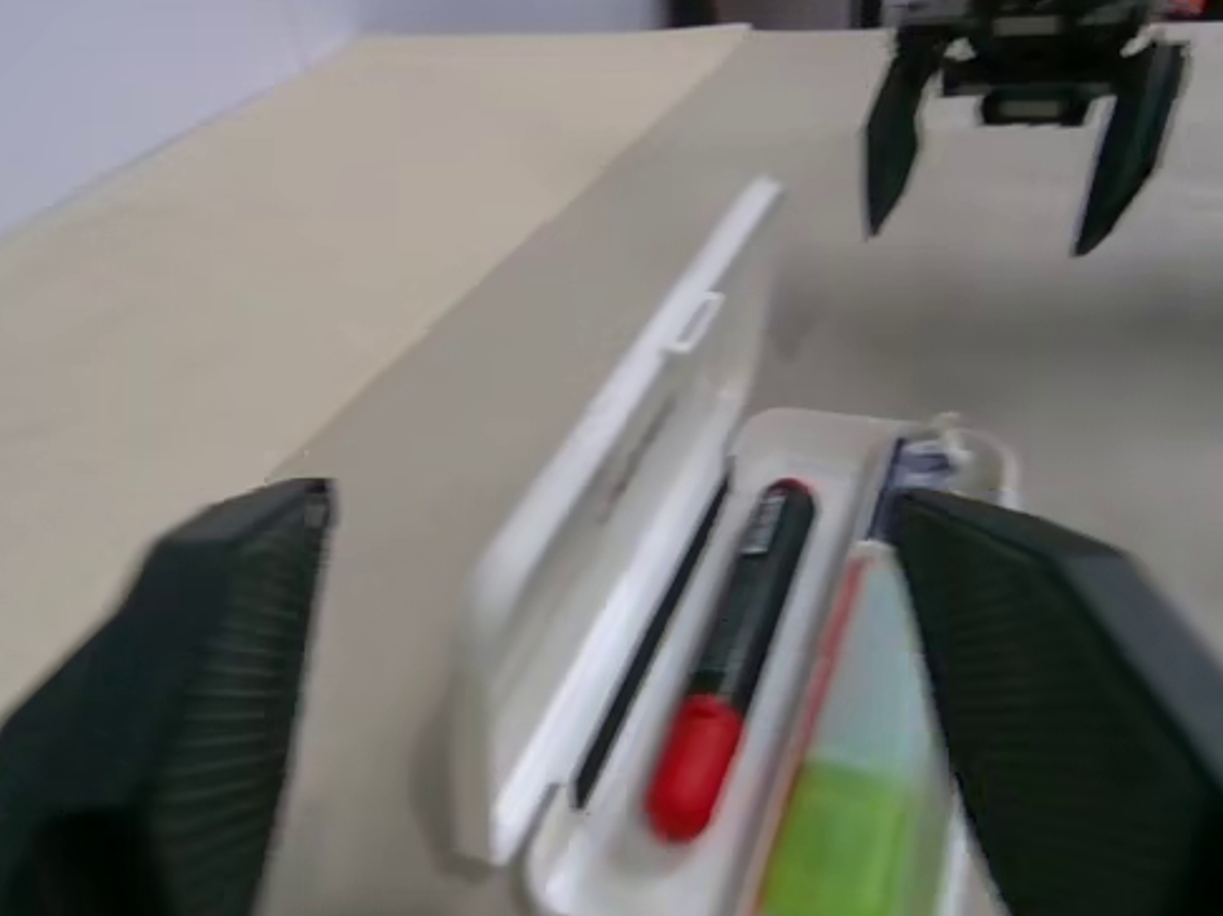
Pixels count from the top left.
How wide does the red marker measure, in millimeters? Roughly is fine. Digits only.
Answer: 15
What's the spatial distance between the case at pixel (559,726) and the red marker at pixel (693,766), in millimeters? Roughly is fine. Digits only.
Answer: 32
At what distance from the camera does the red marker appear, in millimeters? Roughly is fine. Digits only.
Answer: 227
